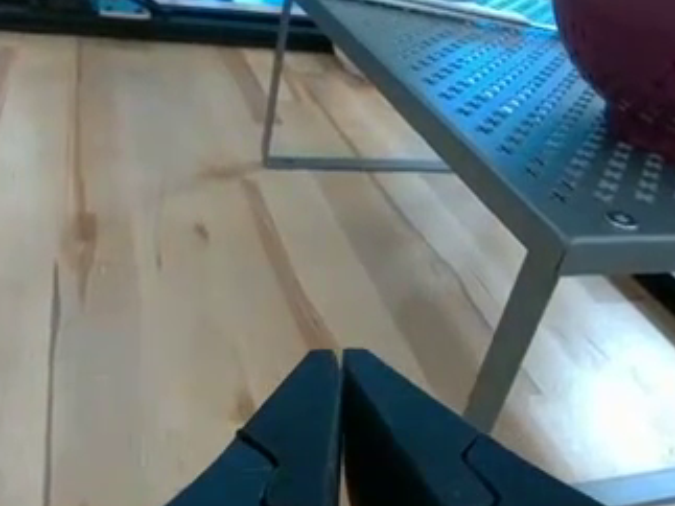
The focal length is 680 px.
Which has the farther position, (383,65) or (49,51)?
(49,51)

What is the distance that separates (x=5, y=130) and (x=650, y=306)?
1.467 ft

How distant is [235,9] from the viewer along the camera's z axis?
0.768 meters

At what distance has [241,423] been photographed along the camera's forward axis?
28.8 centimetres

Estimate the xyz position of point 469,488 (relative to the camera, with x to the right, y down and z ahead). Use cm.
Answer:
(1.2, 2.2, 6.4)

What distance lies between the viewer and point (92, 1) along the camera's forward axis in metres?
0.676

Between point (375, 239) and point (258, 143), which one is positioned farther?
point (258, 143)

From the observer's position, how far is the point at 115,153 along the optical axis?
0.471 metres

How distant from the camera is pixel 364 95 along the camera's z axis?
2.186 feet

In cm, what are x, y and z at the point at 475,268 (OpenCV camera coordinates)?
(8.4, 1.0, 43.0)

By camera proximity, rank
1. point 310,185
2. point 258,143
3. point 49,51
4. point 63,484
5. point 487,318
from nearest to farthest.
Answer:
1. point 63,484
2. point 487,318
3. point 310,185
4. point 258,143
5. point 49,51

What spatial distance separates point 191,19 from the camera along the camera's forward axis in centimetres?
71.6

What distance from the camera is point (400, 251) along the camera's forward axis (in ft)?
1.415

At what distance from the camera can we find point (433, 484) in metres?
0.064

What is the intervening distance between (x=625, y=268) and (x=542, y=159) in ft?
0.168

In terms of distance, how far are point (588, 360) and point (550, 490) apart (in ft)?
1.083

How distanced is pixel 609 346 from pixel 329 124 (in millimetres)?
299

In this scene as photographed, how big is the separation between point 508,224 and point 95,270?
233 millimetres

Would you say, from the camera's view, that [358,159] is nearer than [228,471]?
No

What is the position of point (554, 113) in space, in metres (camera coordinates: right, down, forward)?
(0.085, -0.055, 0.277)

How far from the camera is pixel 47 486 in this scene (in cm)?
24.2

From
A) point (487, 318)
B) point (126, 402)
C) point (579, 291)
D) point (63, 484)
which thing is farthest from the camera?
point (579, 291)

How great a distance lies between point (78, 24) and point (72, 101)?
17.5 cm
